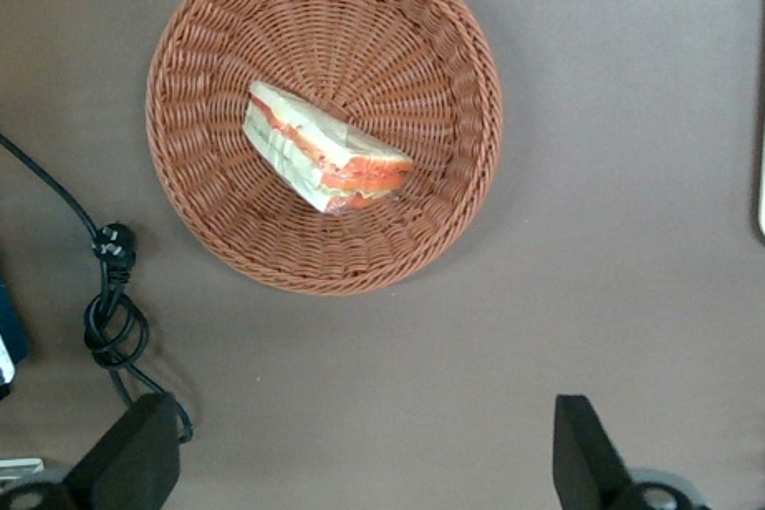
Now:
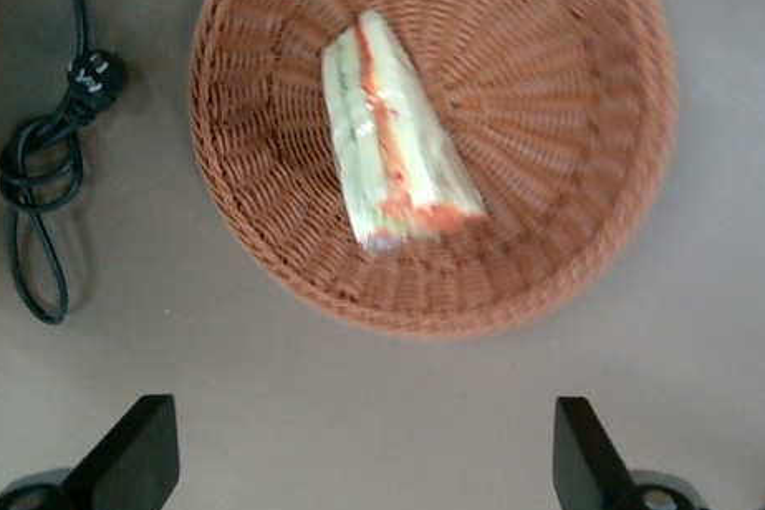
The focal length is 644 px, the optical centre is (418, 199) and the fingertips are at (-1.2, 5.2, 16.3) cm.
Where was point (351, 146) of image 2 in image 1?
[286, 163]
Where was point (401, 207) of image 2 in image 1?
[335, 174]
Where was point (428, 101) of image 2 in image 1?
[325, 113]
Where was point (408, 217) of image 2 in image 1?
[343, 178]
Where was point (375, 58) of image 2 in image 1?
[271, 105]
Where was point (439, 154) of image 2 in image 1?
[347, 136]
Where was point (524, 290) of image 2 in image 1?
[465, 188]
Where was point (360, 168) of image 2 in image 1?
[298, 171]
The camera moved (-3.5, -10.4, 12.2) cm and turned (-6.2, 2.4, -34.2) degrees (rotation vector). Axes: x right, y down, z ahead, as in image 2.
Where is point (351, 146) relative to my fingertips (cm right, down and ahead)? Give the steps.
In image 1: (286, 163)
Lens distortion: small
Corrected for the turn = (286, 163) rotated by (6.2, -2.4, 34.2) degrees = (321, 18)
Parallax in y = 18 - 146 = -128 px
Pixels from centre = 18 - 199 = -181 px
Depth = (focal length × move down - pixels from centre × move ahead) / parallax = (644 × (-10.4) - (-181) × 12.2) / (-128) = (-6697.6 - (-2208.2)) / (-128) = -4489.4 / (-128) = 35.1 cm
Right of the camera = (x - centre x) × depth / focal length = (351 - 418) × 35.1 / 644 = -3.7 cm
Down from the camera = (y - centre y) × depth / focal length = (146 - 199) × 35.1 / 644 = -2.9 cm
From the fingertips = (right, down, depth) - fingertips = (-3.7, -2.9, 35.1) - (-1.2, 5.2, 16.3) = (-2.5, -8.1, 18.8) cm
If I closed now, would that point be between the fingertips? no
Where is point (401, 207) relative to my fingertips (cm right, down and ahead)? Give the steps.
In image 1: (335, 174)
Lens distortion: small
Corrected for the turn = (335, 174) rotated by (6.2, -2.4, 34.2) degrees = (357, 56)
Parallax in y = 56 - 207 = -151 px
Pixels from centre = 56 - 199 = -143 px
Depth = (focal length × move down - pixels from centre × move ahead) / parallax = (644 × (-10.4) - (-143) × 12.2) / (-151) = (-6697.6 - (-1744.6)) / (-151) = -4953 / (-151) = 32.8 cm
Right of the camera = (x - centre x) × depth / focal length = (401 - 418) × 32.8 / 644 = -0.9 cm
Down from the camera = (y - centre y) × depth / focal length = (207 - 199) × 32.8 / 644 = 0.4 cm
From the fingertips = (right, down, depth) - fingertips = (-0.9, 0.4, 32.8) - (-1.2, 5.2, 16.3) = (0.3, -4.8, 16.5) cm
If I closed now, would that point be between the fingertips? no
